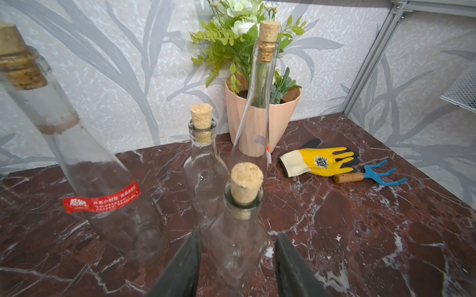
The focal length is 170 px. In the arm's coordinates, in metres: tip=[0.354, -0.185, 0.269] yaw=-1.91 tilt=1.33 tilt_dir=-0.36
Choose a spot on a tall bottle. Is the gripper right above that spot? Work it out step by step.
Tall bottle: pixel (85, 159)
Where the gripper would land: below the image
Offset right in the image ≈ -0.144 m
Offset up in the image ≈ 0.075 m
Image right, in the arm's axes = (cos(yaw), sin(yaw)) = (cos(-1.91), sin(-1.91)) = (-0.333, -0.943)
Image up, in the arm's axes = (-sin(yaw), cos(yaw)) = (0.943, -0.333)
Move = offset right × image right + offset up × image up = -0.144 × (-0.333, -0.943) + 0.075 × (0.943, -0.333) = (0.119, 0.111) m
New position = tip + move = (0.354, -0.185) + (0.119, 0.111) = (0.473, -0.074) m
Distance to move = √(0.119² + 0.111²) = 0.163 m
Lined up (within 0.02 m)? 0.163 ≥ 0.02, so no
